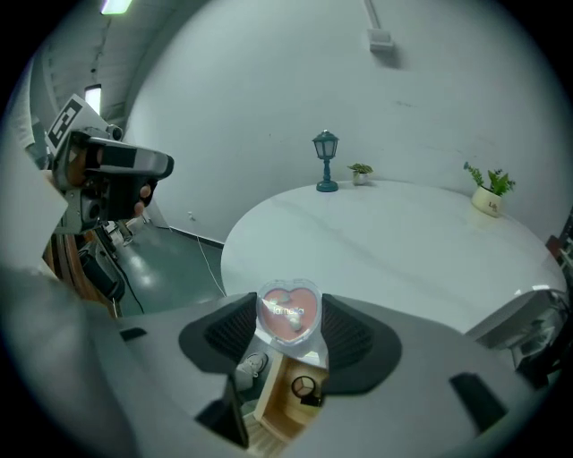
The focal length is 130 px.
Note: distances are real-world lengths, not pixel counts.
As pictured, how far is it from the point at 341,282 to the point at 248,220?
0.884 feet

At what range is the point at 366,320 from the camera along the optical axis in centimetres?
6.1

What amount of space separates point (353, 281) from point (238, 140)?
2.866ft

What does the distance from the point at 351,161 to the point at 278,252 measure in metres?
0.540

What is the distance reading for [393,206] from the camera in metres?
0.316

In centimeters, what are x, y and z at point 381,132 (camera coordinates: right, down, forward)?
(37.6, -39.0, 41.5)

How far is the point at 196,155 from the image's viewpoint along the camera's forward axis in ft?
2.880

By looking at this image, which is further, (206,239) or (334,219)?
(206,239)

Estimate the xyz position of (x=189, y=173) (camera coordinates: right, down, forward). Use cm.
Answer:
(-90.6, -51.4, 102.7)

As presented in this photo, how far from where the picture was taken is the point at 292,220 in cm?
31.9

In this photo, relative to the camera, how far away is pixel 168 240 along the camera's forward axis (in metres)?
1.817

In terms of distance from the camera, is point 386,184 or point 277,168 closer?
point 386,184

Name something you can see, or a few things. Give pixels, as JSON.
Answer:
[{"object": "open wooden drawer", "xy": [285, 398]}]

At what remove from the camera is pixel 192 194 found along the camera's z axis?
1.176 meters

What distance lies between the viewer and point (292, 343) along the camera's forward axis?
9.5 centimetres

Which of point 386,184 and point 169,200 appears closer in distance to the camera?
point 386,184

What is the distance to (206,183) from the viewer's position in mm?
1001

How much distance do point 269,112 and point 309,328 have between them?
79.6 centimetres
